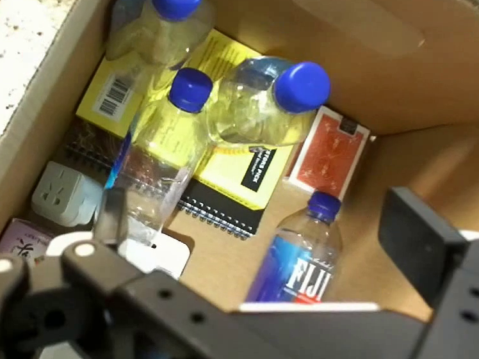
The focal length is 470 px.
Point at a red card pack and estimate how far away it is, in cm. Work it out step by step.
Position in the image: (330, 154)
Edges: (311, 191), (345, 117)
Span in pixels = √((345 - 311)² + (191 - 117)²) = 81 px
Physical span ≈ 8.8 cm
Depth = focal length × physical span / span in pixels = 470 × 8.8 / 81 = 51.1 cm
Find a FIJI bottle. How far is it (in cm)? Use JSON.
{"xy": [298, 256], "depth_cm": 45.7}
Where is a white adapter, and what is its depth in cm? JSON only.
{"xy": [64, 193], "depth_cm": 42.4}
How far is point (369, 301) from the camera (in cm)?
40.6
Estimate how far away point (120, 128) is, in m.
0.442
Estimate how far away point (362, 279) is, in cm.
42.9
